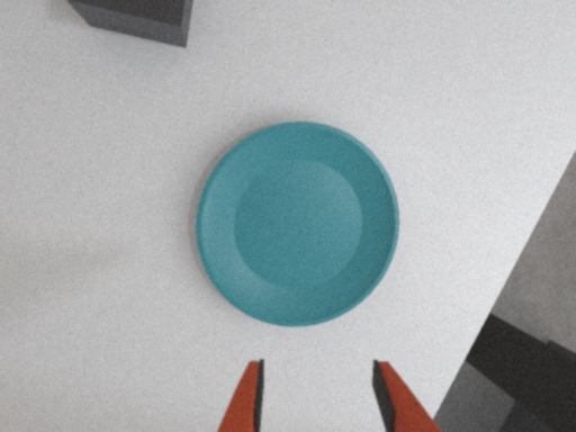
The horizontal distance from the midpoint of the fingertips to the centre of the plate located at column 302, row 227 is 0.043 meters.
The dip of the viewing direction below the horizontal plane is 77°.
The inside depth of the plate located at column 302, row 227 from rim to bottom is 0.011 meters.
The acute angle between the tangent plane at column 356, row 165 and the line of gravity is 71°.
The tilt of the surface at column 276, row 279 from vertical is 89°.
